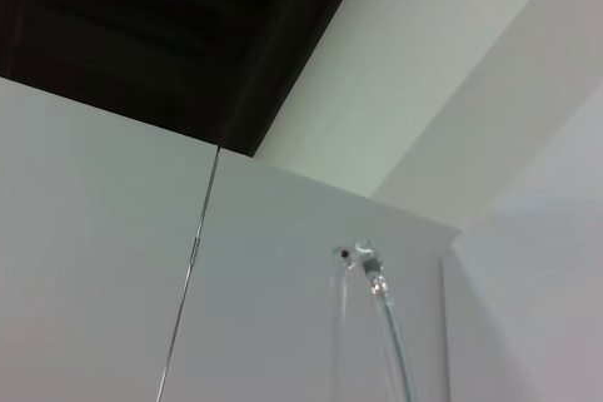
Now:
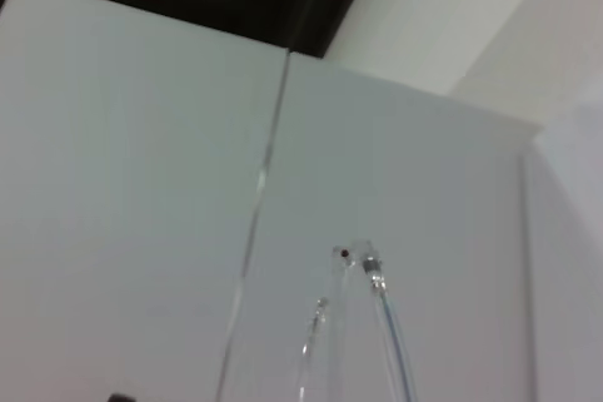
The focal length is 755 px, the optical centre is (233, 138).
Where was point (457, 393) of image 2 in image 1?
out of view
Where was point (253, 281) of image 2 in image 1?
[172, 383]
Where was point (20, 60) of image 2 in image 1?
out of view
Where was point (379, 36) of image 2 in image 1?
[312, 131]
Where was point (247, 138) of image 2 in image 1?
[173, 233]
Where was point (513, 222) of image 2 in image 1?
[432, 326]
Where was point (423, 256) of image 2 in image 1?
[344, 359]
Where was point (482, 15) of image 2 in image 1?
[407, 118]
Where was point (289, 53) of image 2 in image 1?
[219, 150]
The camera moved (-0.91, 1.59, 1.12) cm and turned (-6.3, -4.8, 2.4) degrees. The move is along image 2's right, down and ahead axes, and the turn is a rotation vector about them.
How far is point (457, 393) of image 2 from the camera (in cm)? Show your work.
Match in image 1: out of view, so can't triangulate
Estimated depth ≈ 84.4 cm
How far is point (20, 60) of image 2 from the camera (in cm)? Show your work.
Match in image 1: out of view, so can't triangulate
Estimated depth ≈ 91.9 cm
